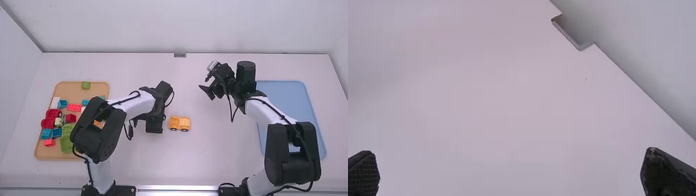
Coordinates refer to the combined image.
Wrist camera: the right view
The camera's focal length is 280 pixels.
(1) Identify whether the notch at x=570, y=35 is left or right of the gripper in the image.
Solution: right
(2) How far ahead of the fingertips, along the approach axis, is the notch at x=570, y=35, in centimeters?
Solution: 32.3cm
